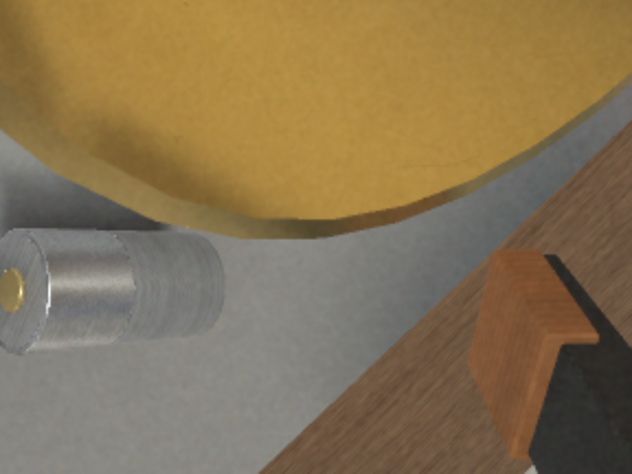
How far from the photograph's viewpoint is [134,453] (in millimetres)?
251

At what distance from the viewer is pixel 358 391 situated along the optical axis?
230.9 cm

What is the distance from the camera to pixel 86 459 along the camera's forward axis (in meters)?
0.23

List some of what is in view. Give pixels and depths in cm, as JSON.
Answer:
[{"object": "battery", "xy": [102, 288], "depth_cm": 15.4}]

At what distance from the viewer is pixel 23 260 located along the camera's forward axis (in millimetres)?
149

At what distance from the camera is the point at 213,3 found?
4.57 inches

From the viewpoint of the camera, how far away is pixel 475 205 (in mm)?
305

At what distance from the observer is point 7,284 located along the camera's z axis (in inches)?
5.92
